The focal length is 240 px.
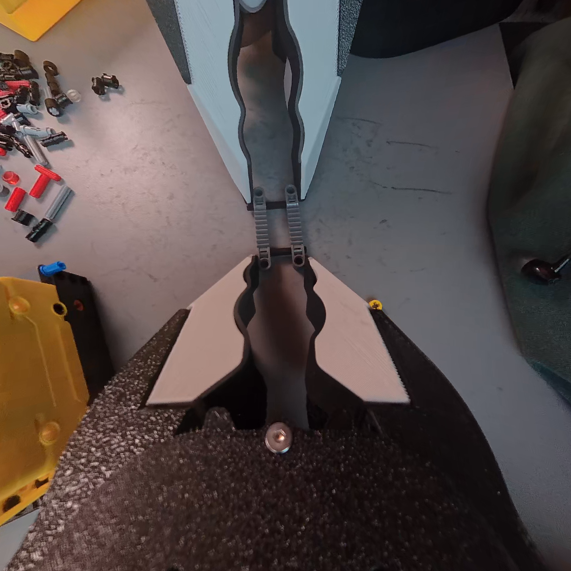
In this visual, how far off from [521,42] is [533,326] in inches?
9.61

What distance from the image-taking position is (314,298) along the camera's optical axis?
10.5 centimetres

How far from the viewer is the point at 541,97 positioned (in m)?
0.17

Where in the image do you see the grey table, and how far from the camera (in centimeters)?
(401, 216), 16.5 centimeters

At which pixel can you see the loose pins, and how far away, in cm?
[31,123], 16.7 cm

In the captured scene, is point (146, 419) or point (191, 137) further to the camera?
point (191, 137)

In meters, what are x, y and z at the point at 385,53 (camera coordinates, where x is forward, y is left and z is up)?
(0.188, -0.078, 0.182)

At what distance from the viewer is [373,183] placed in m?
0.17

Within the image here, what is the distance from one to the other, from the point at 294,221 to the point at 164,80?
0.488 feet

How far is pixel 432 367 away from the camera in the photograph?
72 mm

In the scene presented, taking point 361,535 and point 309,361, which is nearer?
point 361,535

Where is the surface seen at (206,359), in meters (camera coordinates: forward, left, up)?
(0.074, 0.024, -0.023)

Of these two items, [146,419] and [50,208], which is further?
[50,208]

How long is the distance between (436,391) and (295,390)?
89mm

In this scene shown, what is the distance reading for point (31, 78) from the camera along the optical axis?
0.566 feet

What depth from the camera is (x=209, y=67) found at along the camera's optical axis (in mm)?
111

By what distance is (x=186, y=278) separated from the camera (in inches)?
5.94

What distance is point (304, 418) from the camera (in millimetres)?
137

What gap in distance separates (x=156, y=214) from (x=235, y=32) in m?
0.10
